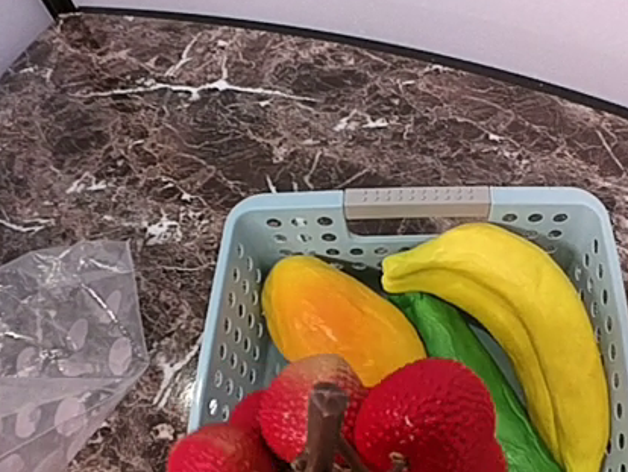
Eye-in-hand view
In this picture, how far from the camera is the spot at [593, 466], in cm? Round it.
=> 21 cm
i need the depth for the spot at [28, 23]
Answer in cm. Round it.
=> 64 cm
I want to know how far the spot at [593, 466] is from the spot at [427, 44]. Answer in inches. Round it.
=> 16 in
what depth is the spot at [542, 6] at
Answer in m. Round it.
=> 0.37 m
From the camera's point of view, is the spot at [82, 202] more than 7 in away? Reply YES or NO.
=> YES
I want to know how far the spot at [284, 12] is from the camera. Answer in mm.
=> 523 mm
